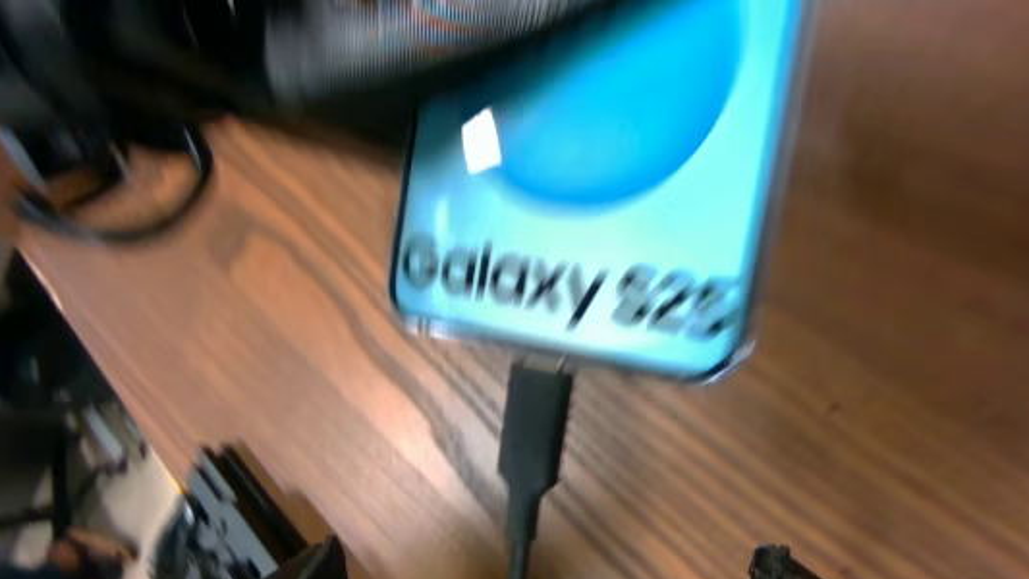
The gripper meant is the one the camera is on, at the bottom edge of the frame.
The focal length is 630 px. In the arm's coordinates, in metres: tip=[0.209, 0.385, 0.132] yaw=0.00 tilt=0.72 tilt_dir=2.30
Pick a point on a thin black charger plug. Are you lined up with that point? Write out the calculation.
Thin black charger plug: pixel (539, 388)
Spot straight below the gripper: (760, 476)
Error right in the picture: about -0.014 m
Error up in the picture: about 0.028 m
Picture right, in the arm's axes = (cos(yaw), sin(yaw)) = (cos(0.00), sin(0.00)) = (1.000, 0.000)
Picture up, in the arm's axes = (-sin(yaw), cos(yaw)) = (0.000, 1.000)
Move = error right * picture right + error up * picture up = -0.014 * (1.000, 0.000) + 0.028 * (0.000, 1.000) = (-0.014, 0.028) m
Target = tip + move = (0.209, 0.385) + (-0.014, 0.028) = (0.195, 0.413) m
Distance to move = sqrt((-0.014)^2 + 0.028^2) = 0.031 m
Lined up (within 0.02 m)? 0.031 >= 0.02, so no
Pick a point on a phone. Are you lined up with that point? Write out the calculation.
Phone: pixel (595, 172)
Spot straight below the gripper: (760, 476)
Error right in the picture: about 0.003 m
Error up in the picture: about 0.065 m
Picture right, in the arm's axes = (cos(yaw), sin(yaw)) = (cos(0.00), sin(0.00)) = (1.000, 0.000)
Picture up, in the arm's axes = (-sin(yaw), cos(yaw)) = (0.000, 1.000)
Move = error right * picture right + error up * picture up = 0.003 * (1.000, 0.000) + 0.065 * (0.000, 1.000) = (0.003, 0.065) m
Target = tip + move = (0.209, 0.385) + (0.003, 0.065) = (0.212, 0.450) m
Distance to move = sqrt(0.003^2 + 0.065^2) = 0.065 m
Lined up (within 0.02 m)? 0.065 >= 0.02, so no
